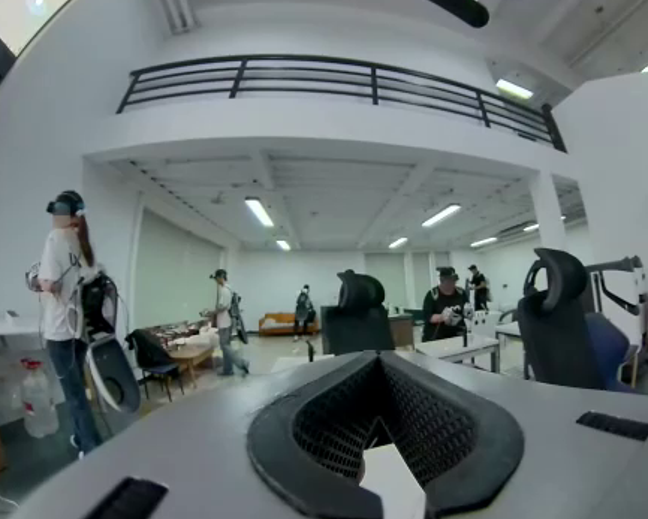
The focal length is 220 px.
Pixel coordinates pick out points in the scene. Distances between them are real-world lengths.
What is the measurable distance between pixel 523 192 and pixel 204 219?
591.7 cm

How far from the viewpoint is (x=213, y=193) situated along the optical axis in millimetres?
3436

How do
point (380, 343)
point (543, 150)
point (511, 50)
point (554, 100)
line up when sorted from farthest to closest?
1. point (554, 100)
2. point (511, 50)
3. point (543, 150)
4. point (380, 343)

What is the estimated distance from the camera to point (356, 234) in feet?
18.042

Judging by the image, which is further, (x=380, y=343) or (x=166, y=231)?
(x=166, y=231)

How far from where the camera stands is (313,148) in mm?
1944

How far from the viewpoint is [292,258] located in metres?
6.097

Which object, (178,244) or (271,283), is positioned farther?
(271,283)

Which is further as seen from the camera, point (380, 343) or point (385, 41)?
point (385, 41)

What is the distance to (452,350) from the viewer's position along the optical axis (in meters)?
1.699

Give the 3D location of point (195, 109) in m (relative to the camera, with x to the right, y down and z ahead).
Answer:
(-1.234, -1.311, 1.742)

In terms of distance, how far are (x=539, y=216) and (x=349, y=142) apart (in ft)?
7.938

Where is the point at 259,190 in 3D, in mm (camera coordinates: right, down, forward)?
(-978, -1005, 3290)

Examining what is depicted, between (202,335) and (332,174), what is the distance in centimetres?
366.8

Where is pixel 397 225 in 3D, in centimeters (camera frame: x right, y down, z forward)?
(166.3, -78.6, 490.3)

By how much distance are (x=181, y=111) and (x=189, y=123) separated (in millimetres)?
188

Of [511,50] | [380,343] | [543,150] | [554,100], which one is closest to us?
[380,343]

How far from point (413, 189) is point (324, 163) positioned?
129.5cm

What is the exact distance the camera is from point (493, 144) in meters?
1.772

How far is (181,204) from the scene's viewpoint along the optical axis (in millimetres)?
3714

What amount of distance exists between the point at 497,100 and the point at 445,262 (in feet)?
15.565

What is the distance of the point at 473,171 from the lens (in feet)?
7.867

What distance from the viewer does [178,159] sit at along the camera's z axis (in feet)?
7.933
